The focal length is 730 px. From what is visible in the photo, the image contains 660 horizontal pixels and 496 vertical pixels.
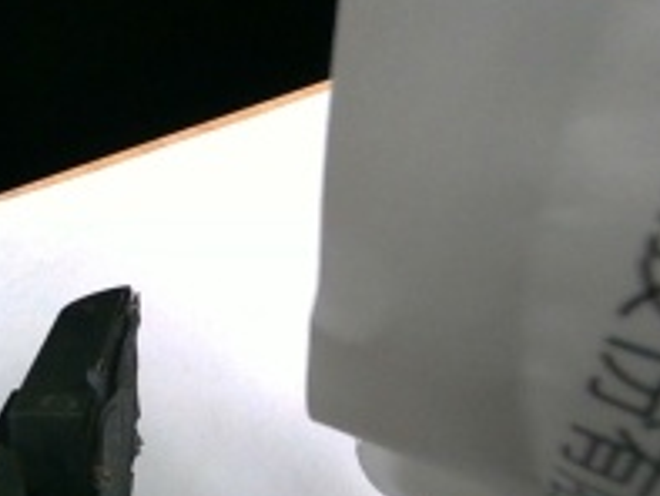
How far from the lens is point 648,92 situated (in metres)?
0.041

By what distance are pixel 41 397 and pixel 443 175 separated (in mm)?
55

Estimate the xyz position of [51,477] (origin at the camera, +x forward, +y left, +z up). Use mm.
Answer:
(76, 31, -26)

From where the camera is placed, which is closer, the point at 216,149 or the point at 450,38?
the point at 450,38

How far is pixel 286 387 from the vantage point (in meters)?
0.246

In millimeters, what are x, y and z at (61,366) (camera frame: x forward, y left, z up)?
(86, 33, -15)

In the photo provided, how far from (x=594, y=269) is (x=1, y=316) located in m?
0.291

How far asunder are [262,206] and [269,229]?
0.020 meters

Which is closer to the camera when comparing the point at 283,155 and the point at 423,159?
the point at 423,159

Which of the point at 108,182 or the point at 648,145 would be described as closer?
the point at 648,145

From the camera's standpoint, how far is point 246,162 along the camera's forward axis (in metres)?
0.373

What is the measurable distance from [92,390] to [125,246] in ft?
0.809

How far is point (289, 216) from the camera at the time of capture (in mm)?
332

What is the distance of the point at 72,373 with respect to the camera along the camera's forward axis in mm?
84

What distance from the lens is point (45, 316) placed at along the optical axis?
286mm

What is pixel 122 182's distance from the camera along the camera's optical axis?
365mm

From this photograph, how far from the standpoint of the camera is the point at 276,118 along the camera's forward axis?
1.339 feet
